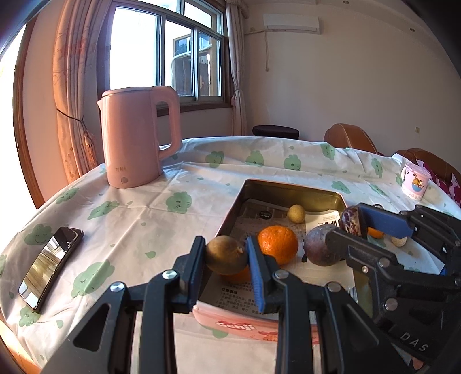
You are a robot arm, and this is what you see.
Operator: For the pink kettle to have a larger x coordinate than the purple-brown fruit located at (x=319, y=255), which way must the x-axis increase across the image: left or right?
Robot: left
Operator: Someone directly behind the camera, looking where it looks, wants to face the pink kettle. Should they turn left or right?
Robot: left
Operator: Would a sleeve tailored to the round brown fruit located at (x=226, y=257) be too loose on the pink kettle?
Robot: no
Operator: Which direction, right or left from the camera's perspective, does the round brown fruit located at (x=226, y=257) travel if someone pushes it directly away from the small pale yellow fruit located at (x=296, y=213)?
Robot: left
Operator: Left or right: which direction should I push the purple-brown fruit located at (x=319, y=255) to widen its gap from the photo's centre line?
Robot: right
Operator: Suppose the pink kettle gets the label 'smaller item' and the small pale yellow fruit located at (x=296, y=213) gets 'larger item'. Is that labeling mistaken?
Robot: yes
